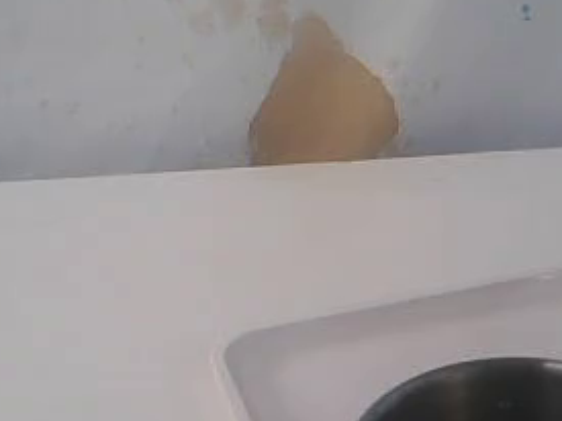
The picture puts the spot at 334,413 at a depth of 443 millimeters.
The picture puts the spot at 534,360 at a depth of 256 millimeters.
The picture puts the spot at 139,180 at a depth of 710 millimeters.
